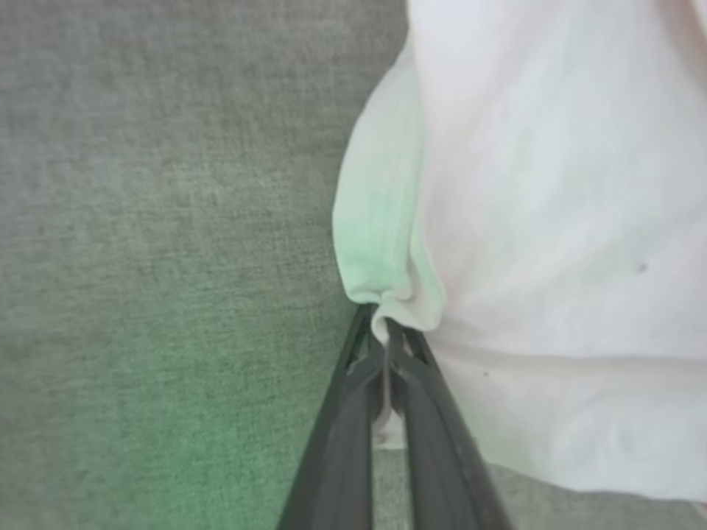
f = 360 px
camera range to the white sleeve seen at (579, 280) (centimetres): 9.8
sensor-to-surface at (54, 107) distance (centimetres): 9.2
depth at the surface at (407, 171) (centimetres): 8.7
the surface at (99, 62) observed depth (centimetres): 9.1
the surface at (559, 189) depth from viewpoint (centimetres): 9.6
